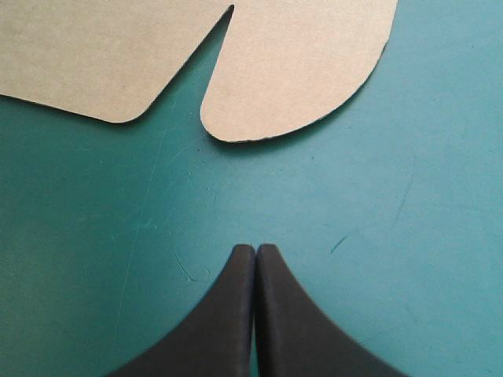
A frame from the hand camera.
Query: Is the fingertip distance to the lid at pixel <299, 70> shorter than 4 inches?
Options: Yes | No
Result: No
